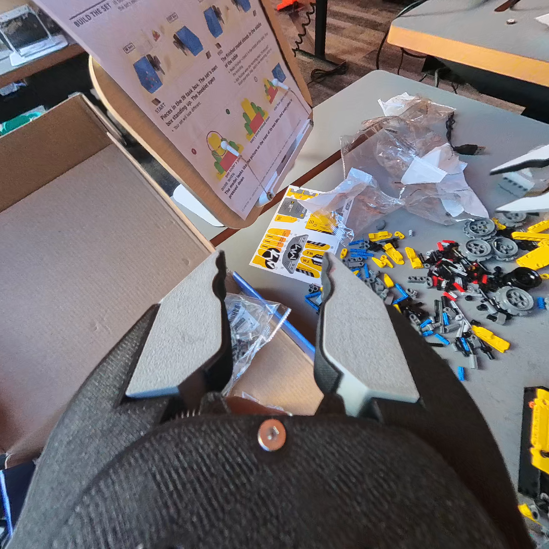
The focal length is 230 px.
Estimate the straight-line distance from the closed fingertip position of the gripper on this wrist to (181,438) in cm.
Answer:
11.6

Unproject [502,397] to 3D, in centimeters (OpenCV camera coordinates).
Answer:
(26.1, 14.0, 26.3)

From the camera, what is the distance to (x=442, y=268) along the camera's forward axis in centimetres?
33.5

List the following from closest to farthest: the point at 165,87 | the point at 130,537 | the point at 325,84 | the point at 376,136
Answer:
the point at 130,537 → the point at 165,87 → the point at 376,136 → the point at 325,84

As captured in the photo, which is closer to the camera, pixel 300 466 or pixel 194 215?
pixel 300 466

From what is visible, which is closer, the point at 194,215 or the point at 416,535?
the point at 416,535

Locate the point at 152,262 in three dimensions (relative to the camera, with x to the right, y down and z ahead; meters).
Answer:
(-0.159, -0.016, 0.300)

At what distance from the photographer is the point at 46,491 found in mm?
45

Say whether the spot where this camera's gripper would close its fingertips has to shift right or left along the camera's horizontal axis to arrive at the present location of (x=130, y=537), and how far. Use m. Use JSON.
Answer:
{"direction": "left", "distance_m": 0.023}

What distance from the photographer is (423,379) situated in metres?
0.065

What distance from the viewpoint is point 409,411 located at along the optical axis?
0.190ft

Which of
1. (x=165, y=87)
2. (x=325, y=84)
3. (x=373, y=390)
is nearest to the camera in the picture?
(x=373, y=390)

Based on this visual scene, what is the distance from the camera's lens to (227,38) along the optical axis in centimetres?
30.3

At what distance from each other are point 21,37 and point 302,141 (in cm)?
141.6

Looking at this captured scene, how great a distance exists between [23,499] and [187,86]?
0.469 metres

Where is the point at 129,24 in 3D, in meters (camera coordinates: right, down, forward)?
(-0.141, -0.242, 0.223)

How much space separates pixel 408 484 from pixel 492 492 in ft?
0.060

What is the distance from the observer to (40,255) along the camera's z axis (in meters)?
0.276

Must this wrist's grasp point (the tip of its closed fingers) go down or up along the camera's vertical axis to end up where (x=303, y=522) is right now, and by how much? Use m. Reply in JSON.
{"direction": "down", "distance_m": 0.057}

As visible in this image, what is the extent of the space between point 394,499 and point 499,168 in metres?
0.440

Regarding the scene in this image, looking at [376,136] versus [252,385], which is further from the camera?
[376,136]

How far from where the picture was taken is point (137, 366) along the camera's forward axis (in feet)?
0.222

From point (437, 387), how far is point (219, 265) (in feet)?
0.321

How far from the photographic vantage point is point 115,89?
216 millimetres

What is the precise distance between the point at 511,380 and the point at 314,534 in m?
0.364

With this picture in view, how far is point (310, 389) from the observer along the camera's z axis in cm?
28.7

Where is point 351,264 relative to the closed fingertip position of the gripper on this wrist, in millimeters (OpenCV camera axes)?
(119, -1, 204)
